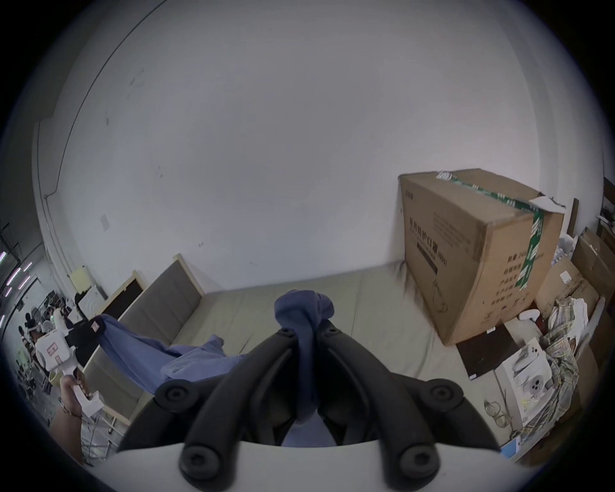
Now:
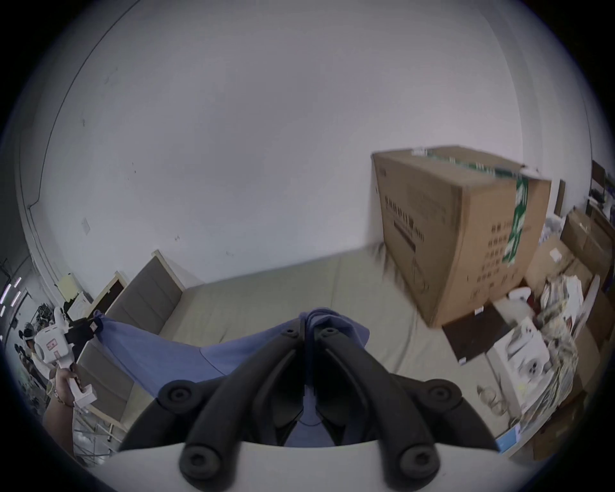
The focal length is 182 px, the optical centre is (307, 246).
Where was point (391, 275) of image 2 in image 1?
[411, 294]
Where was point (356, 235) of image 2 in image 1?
[379, 253]
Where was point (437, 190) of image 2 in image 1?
[463, 222]
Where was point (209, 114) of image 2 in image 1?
[241, 125]
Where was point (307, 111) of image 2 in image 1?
[339, 130]
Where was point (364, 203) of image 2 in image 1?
[389, 222]
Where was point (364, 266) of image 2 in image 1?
[385, 283]
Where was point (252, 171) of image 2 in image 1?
[282, 186]
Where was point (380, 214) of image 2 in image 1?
[402, 233]
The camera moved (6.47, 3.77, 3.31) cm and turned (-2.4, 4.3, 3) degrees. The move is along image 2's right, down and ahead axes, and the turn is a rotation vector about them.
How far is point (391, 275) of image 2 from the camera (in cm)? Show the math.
Same point in image 1: (411, 294)
Lens distortion: too large to triangulate
Depth ≈ 78.0 cm
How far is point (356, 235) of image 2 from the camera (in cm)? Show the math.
Same point in image 1: (379, 253)
Lens distortion: small
Corrected for the turn = (379, 253) rotated by (2.4, -4.3, -3) degrees = (364, 242)
Shift in x = 364 - 356 = 8 px, too small to triangulate
Depth ≈ 101.2 cm
